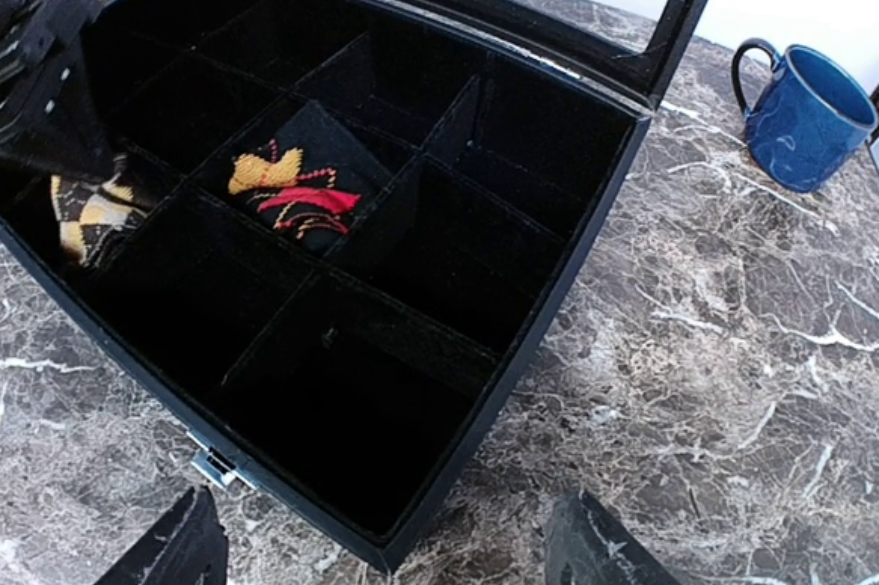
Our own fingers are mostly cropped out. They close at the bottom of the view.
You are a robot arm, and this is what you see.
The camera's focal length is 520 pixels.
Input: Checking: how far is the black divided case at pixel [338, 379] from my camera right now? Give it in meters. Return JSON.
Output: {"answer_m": 0.241}
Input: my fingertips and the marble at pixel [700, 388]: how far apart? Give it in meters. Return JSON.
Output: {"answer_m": 0.227}
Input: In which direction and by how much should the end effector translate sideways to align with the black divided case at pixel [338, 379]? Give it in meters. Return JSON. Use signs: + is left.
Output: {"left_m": 0.022}
